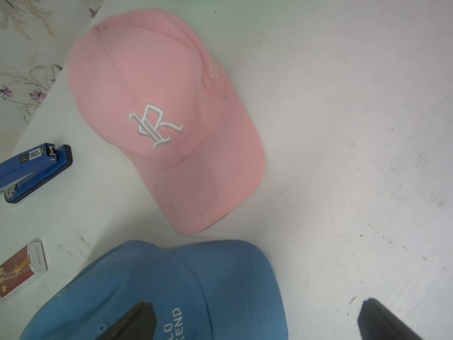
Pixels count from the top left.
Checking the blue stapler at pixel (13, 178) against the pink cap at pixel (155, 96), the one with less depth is the pink cap.
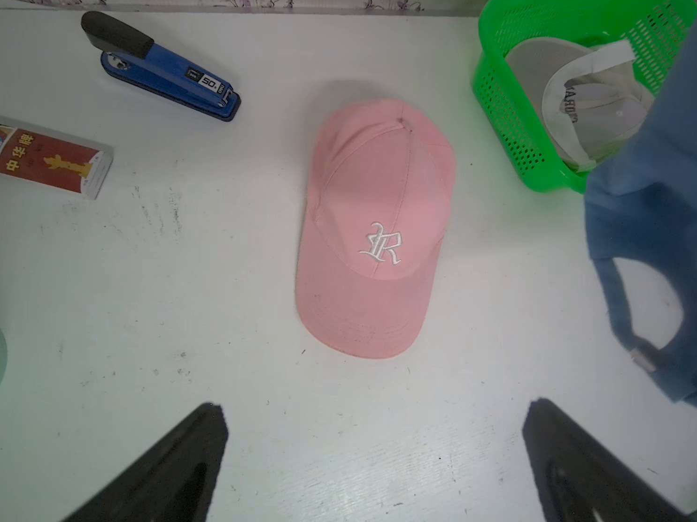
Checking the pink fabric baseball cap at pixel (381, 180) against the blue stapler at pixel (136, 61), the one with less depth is the pink fabric baseball cap.
